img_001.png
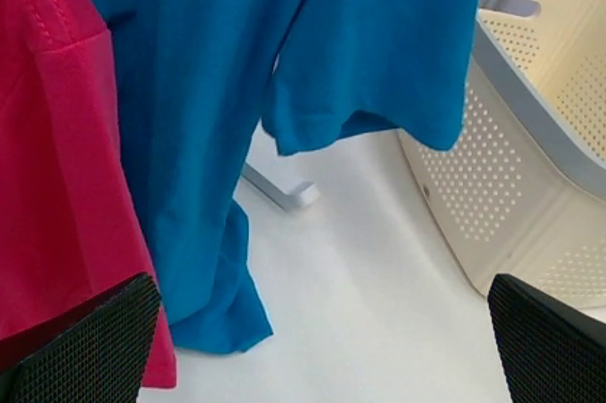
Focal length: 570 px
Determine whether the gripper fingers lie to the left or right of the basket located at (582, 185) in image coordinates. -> left
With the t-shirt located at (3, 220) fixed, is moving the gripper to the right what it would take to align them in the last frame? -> no
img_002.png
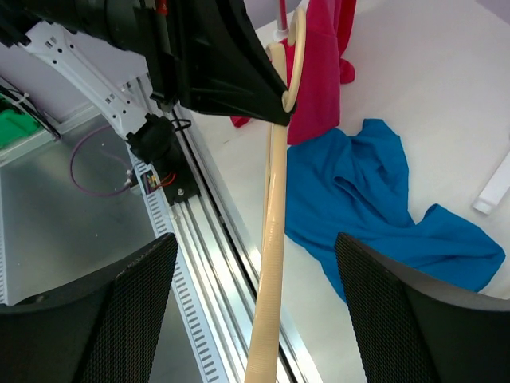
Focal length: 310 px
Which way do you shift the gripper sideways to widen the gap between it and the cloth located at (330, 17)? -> left
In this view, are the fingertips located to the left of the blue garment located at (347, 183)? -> yes
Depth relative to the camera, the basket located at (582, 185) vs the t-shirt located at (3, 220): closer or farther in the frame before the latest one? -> farther
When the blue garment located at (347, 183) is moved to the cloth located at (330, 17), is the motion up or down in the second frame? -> up
